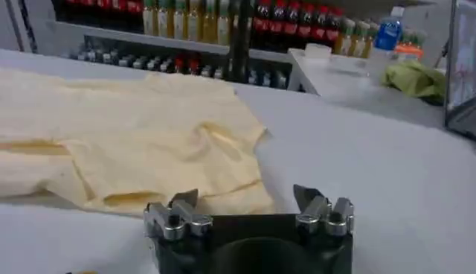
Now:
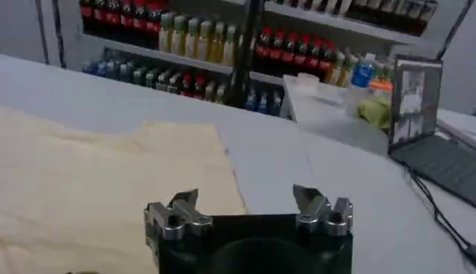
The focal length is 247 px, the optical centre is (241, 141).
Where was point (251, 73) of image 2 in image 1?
[250, 51]
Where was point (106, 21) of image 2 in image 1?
[81, 4]
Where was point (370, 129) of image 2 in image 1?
[405, 98]
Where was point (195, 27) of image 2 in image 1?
[183, 2]
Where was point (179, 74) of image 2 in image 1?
[170, 59]
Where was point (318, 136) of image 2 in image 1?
[351, 110]
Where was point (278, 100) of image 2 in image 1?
[283, 79]
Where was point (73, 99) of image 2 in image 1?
[24, 85]
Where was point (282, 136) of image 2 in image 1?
[307, 113]
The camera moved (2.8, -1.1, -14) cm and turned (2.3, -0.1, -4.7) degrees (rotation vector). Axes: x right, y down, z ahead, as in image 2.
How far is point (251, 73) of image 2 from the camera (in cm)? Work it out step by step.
Match in image 1: (250, 51)
Lens distortion: small
Without the rotation = (250, 51) rotated by (-2.3, 0.1, 4.7) degrees = (257, 63)
Shift in y = 63 − 73 = -10 px
Pixels from centre = 63 − 141 = -78 px
Depth = (focal length × move down − pixels from centre × move ahead) ÷ shift = (247 × (-1.1) − (-78) × (-14)) ÷ (-10) = (-271.7 − 1092) ÷ (-10) = -1363.7 ÷ (-10) = 136.4 cm
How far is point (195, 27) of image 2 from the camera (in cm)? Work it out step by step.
Match in image 1: (183, 2)
Lens distortion: small
Without the rotation = (183, 2) rotated by (-2.3, 0.1, 4.7) degrees = (196, 11)
Shift in y = 11 − 27 = -16 px
Pixels from centre = 11 − 141 = -130 px
Depth = (focal length × move down − pixels from centre × move ahead) ÷ shift = (247 × (-1.1) − (-130) × (-14)) ÷ (-16) = (-271.7 − 1820) ÷ (-16) = -2091.7 ÷ (-16) = 130.7 cm
